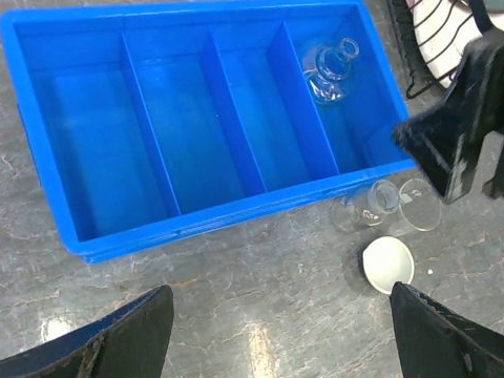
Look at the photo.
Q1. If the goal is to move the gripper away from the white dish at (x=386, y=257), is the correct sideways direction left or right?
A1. left

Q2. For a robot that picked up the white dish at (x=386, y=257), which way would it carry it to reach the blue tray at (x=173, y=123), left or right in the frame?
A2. left

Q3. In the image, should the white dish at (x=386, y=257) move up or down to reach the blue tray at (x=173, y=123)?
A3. up

